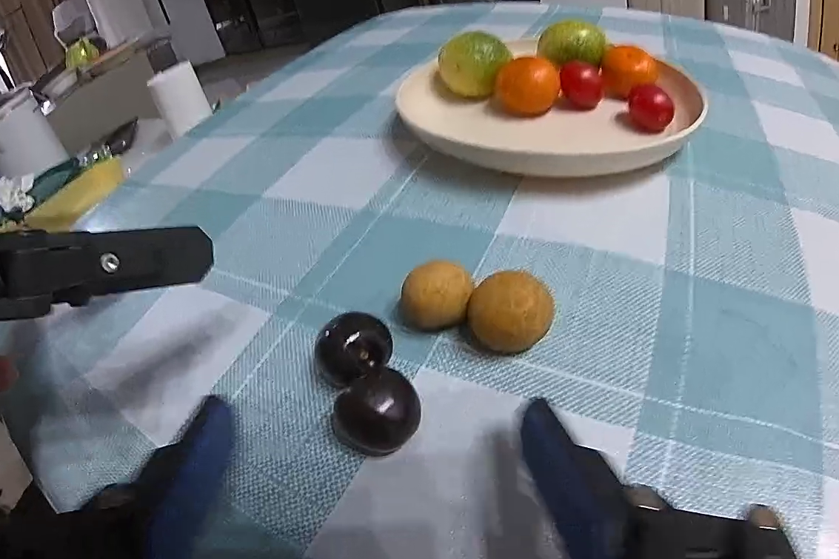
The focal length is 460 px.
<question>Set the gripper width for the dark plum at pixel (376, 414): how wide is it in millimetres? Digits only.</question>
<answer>27</answer>
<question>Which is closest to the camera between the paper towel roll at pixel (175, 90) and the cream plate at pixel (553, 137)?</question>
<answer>cream plate</answer>
